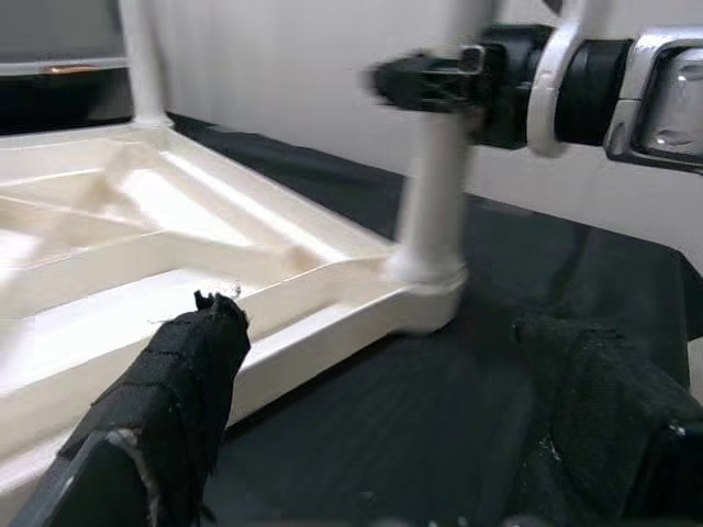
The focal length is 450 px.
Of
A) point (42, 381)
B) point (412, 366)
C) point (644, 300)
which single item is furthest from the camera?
point (644, 300)

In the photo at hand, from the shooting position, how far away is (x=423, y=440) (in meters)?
0.233

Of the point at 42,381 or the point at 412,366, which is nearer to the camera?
the point at 42,381

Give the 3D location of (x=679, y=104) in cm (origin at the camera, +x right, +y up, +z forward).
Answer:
(13.7, 6.6, 18.6)

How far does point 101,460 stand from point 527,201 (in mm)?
553

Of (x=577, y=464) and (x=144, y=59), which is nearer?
(x=577, y=464)

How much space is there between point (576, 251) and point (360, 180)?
0.269 m

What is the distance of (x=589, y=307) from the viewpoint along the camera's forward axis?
0.359 metres

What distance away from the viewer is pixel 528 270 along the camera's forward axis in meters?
0.401

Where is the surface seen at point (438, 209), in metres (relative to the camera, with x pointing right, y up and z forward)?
(0.054, 0.033, 0.280)

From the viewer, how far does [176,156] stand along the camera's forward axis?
1.765 feet

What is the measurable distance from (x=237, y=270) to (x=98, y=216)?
0.128m

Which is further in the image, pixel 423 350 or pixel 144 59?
pixel 144 59

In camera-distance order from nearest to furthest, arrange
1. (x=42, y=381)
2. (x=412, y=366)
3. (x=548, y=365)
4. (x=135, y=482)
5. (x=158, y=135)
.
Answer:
(x=135, y=482) < (x=548, y=365) < (x=42, y=381) < (x=412, y=366) < (x=158, y=135)

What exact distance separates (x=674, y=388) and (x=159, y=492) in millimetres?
77

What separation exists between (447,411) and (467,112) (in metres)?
0.164

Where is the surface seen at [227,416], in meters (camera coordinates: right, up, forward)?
(-0.025, -0.031, 0.090)

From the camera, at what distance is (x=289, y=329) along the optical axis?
25.7 cm

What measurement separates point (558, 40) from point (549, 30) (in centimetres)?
1.6

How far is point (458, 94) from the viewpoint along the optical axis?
221mm

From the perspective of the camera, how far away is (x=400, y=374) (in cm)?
27.1

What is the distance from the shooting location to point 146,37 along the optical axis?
1.875 ft

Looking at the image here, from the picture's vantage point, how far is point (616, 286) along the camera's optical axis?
393 mm
